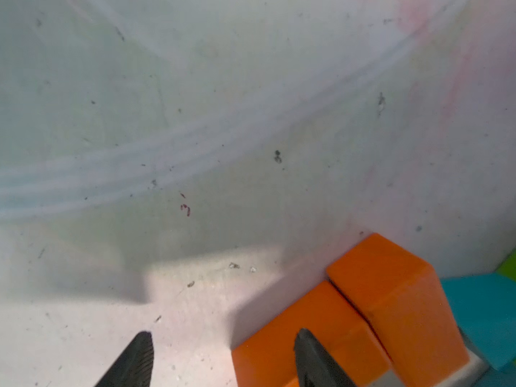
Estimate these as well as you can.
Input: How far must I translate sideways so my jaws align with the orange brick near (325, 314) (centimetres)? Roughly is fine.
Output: 4 right
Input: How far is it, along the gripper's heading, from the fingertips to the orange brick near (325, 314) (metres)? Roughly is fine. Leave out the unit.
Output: 0.01
